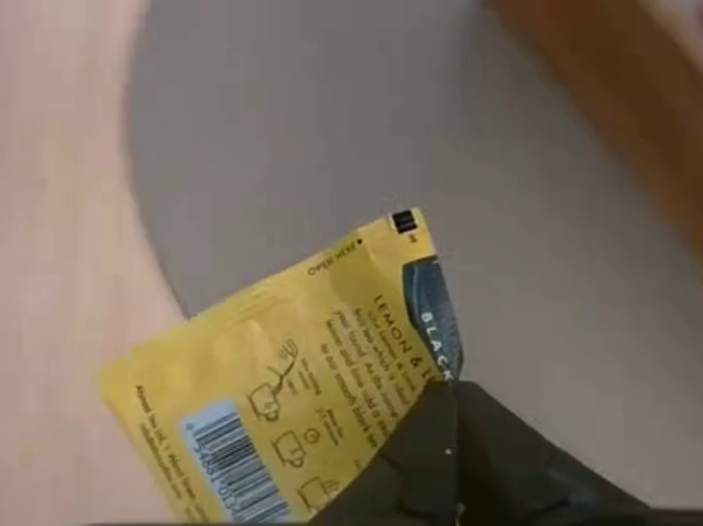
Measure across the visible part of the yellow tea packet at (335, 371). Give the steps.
Actual size ≈ 6.5 cm
Edges: (151, 470), (450, 310)
Apparent size = √((450 - 151)² + (470 - 310)²) = 339 px
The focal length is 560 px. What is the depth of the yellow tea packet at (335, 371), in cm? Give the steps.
Depth = focal length × actual size / apparent size = 560 × 6.5 / 339 = 10.7 cm
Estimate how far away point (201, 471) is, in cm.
10.7
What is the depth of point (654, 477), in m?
0.170
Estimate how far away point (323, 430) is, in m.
0.108
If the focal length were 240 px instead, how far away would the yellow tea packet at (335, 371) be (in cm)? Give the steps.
Depth = focal length × actual size / apparent size = 240 × 6.5 / 339 = 4.6 cm
